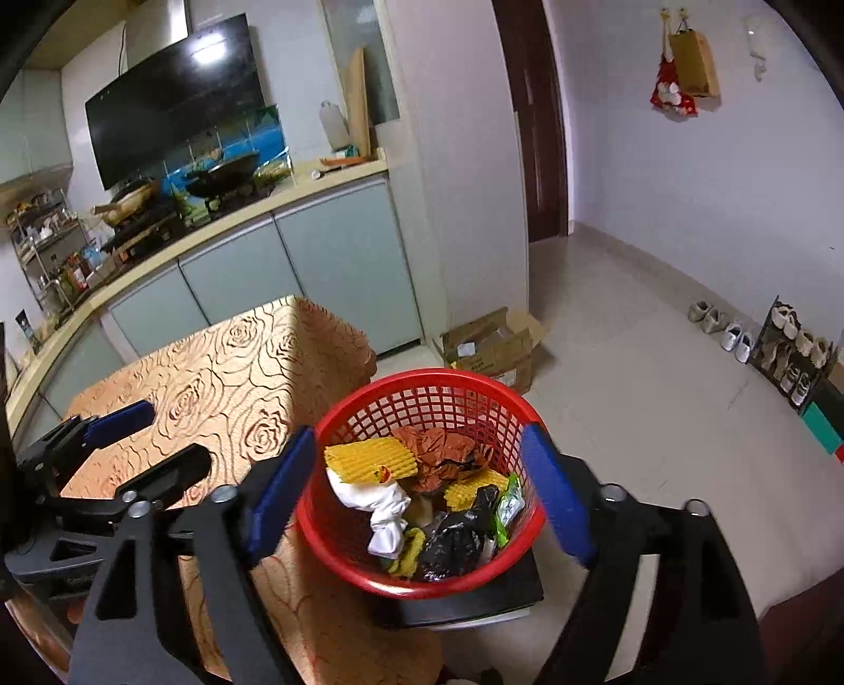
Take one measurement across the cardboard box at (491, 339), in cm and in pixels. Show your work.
Physical size ≈ 25.8 cm
Endpoints: (457, 327), (532, 355)
Size in the image = √((532 − 457)² + (355 − 327)²) = 80 px
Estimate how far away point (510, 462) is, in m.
0.30
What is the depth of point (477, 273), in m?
0.95
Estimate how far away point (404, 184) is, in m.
0.85
